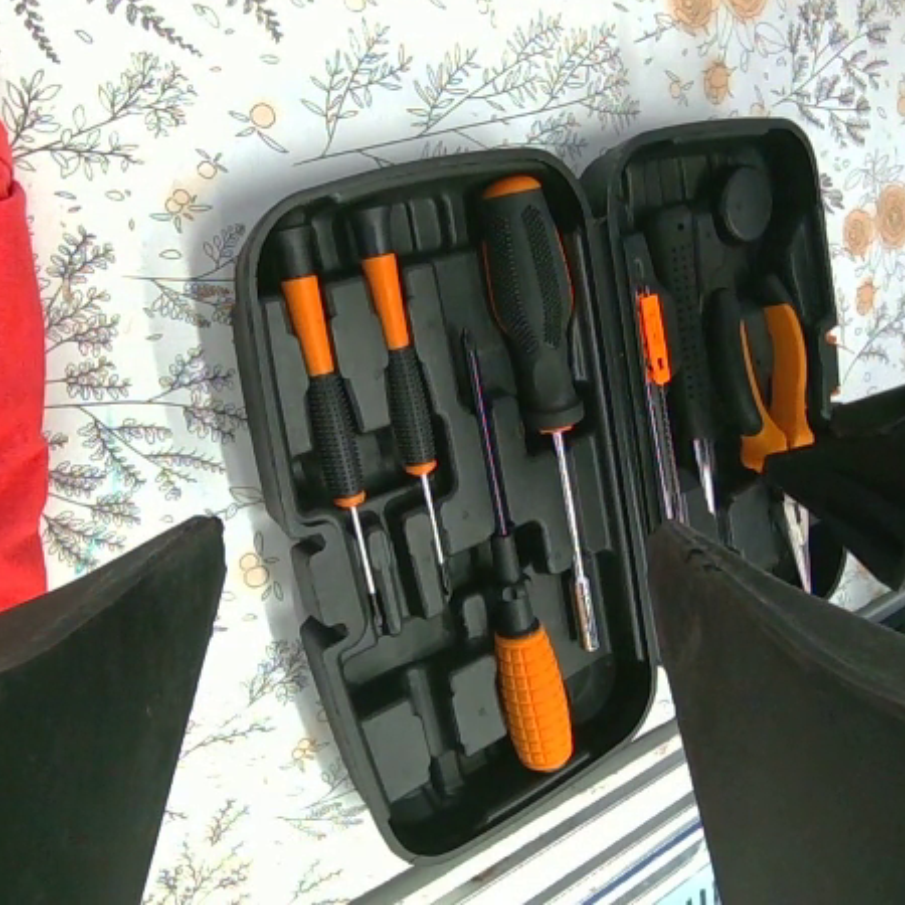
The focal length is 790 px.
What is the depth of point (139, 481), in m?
0.253
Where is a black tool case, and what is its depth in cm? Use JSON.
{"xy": [409, 692], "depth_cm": 29.1}
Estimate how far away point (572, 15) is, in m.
0.324
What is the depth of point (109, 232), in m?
0.240
